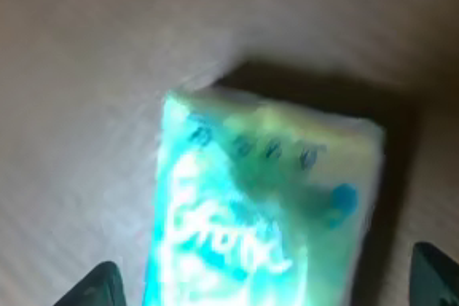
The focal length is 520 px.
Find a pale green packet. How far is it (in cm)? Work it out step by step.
Location: (268, 164)
Opposite edges: (155, 225), (353, 269)
Size in pixels = √((353 - 155)² + (269 - 225)²) = 203 px
Physical size ≈ 4.7 cm
Distance from the camera = focal length · physical size / size in pixels = 520 · 4.7 / 203 = 12.0 cm
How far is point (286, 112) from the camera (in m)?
0.118
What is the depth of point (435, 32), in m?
0.126
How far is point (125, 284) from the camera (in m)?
0.166
